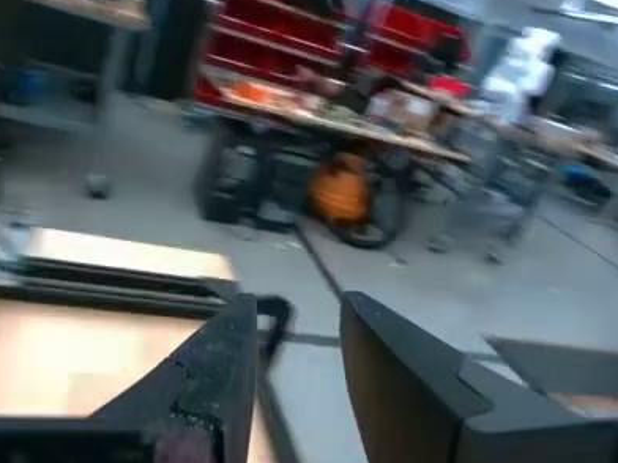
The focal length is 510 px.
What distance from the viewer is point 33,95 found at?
289.8cm

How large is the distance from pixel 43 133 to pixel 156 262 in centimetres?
289.6

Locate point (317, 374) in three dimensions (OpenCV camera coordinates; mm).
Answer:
(27, 558, 2019)

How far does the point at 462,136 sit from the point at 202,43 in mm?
2043

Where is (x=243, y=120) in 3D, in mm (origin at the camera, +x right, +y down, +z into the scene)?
(-392, -655, 2974)

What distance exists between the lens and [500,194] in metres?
3.840

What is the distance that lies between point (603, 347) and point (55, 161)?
3.388 metres

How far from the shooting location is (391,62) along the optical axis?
4.306 m

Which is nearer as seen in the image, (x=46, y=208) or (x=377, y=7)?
(x=46, y=208)

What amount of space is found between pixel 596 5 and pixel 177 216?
4642mm

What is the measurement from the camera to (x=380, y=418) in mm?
84

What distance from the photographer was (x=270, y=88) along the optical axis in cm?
314.4

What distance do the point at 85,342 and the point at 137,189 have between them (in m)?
2.477

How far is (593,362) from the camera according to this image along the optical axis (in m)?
2.980

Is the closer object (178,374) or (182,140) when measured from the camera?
(178,374)

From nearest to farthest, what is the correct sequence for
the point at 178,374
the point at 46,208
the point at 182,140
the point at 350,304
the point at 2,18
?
the point at 178,374, the point at 350,304, the point at 2,18, the point at 46,208, the point at 182,140

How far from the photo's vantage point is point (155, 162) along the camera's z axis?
10.980 feet

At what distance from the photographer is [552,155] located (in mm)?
3721

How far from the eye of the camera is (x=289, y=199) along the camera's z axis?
3001 millimetres

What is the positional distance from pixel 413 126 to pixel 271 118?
1.044m

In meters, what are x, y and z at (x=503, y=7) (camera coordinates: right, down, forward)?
(1.822, -2.132, 5.038)

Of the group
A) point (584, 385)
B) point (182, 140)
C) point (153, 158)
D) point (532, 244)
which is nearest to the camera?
point (584, 385)

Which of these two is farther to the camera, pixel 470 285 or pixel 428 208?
pixel 428 208
